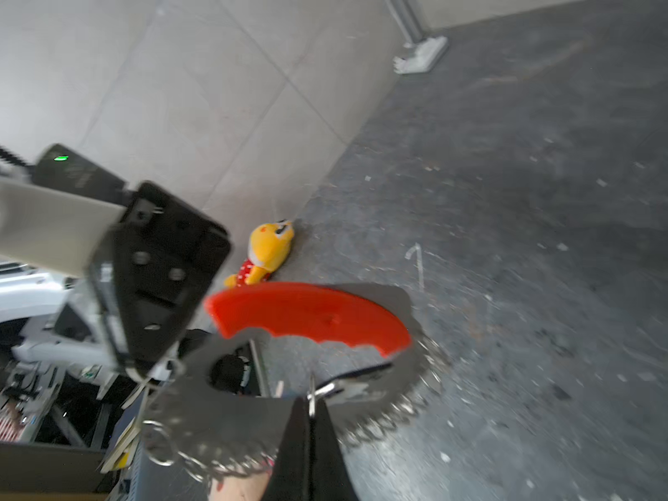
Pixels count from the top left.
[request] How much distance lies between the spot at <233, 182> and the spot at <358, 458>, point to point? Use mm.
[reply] about 590 millimeters
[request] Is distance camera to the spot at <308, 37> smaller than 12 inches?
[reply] no
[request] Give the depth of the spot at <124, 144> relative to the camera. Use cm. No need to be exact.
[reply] about 56 centimeters
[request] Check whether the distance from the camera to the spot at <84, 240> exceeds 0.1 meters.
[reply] yes
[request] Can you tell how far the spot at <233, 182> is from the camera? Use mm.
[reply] about 677 millimeters
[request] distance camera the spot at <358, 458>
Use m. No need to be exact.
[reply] about 0.33 meters
